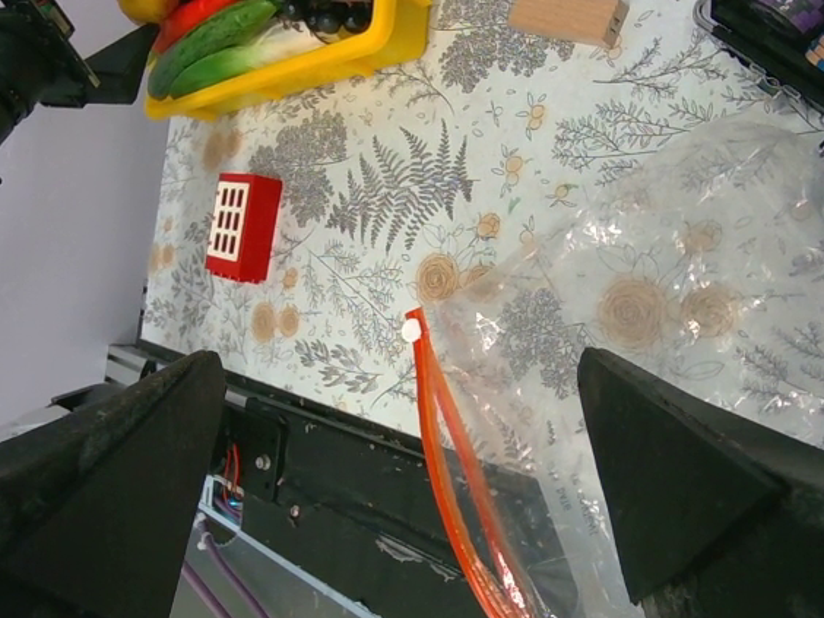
Tell me the sideways distance I'd have to cover to line up with the yellow tray at (390, 43). Report lengths in inches.
left by 0.3 inches
What is the distance between the camera and the yellow tray at (390, 43), in inches?
17.8 inches
